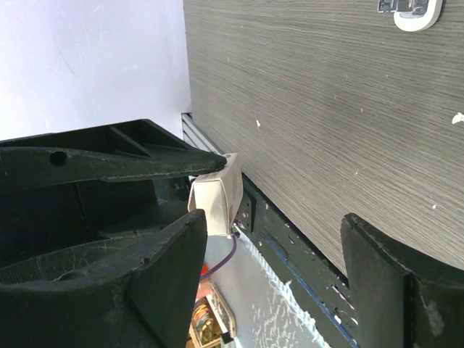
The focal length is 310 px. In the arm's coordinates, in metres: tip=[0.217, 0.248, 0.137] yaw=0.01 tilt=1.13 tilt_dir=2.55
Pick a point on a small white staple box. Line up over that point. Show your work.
Small white staple box: at (216, 192)
Spot straight below the gripper: (438, 173)
Gap right in the image ≈ -0.021 m
Gap up in the image ≈ 0.008 m (as if seen from straight overhead; perspective puts the point's pixel below the landing spot)
Image right, in the arm's axes = (cos(yaw), sin(yaw)) = (cos(0.01), sin(0.01)) = (1.000, 0.010)
Image up, in the arm's axes = (-sin(yaw), cos(yaw)) = (-0.010, 1.000)
Move = gap right · image right + gap up · image up = -0.021 · (1.000, 0.010) + 0.008 · (-0.010, 1.000) = (-0.021, 0.008) m
New position = tip + move = (0.217, 0.248) + (-0.021, 0.008) = (0.196, 0.256) m
Length of the move = √((-0.021)² + 0.008²) = 0.022 m
Lined up before the move (within 0.02 m)? 0.022 ≥ 0.02, so no
